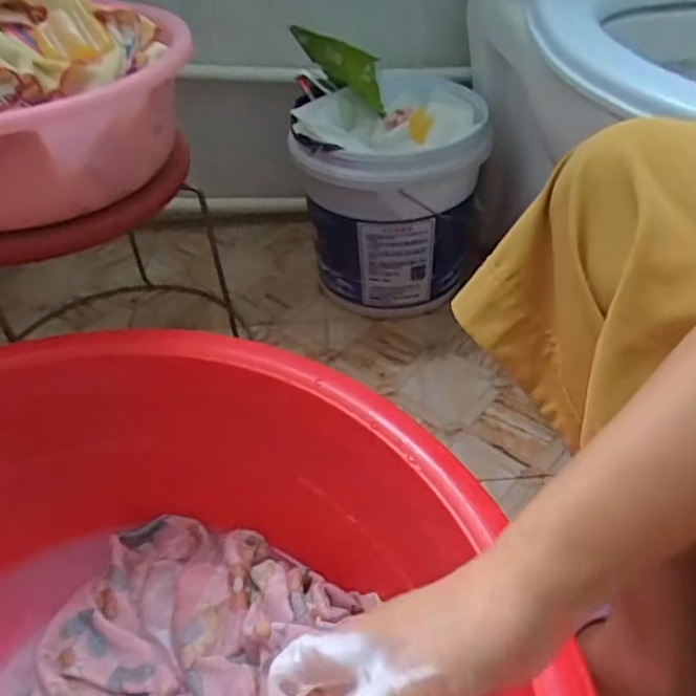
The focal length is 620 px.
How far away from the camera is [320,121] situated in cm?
74.3

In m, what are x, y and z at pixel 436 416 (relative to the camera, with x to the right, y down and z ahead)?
(0.109, 0.084, 0.765)

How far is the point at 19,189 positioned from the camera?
0.50 metres

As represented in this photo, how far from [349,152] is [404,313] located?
255 mm

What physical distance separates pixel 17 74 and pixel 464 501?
453 mm

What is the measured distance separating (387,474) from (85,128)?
363mm

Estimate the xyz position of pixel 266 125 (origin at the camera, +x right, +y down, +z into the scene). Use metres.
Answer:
(-0.124, -0.339, 0.949)

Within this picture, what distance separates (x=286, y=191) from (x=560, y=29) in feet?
1.74

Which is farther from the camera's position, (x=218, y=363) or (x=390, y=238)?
(x=390, y=238)

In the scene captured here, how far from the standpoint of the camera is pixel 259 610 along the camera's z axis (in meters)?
0.55

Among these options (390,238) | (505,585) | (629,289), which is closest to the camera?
(505,585)

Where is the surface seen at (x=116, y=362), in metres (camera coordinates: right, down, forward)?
(-0.206, 0.013, 0.556)

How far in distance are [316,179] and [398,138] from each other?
0.370 ft

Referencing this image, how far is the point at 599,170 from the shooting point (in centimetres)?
36.7

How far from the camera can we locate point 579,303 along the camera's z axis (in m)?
0.38

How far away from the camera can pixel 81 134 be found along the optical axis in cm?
49.2

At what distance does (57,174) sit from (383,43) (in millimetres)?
724

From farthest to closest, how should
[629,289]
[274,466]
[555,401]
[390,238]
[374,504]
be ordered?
1. [390,238]
2. [274,466]
3. [374,504]
4. [555,401]
5. [629,289]

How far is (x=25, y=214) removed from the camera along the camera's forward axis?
52.5 cm

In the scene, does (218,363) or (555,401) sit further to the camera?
(218,363)

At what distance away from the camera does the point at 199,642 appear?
1.763 ft

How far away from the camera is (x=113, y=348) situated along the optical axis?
55.4 centimetres

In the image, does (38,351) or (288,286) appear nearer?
(38,351)
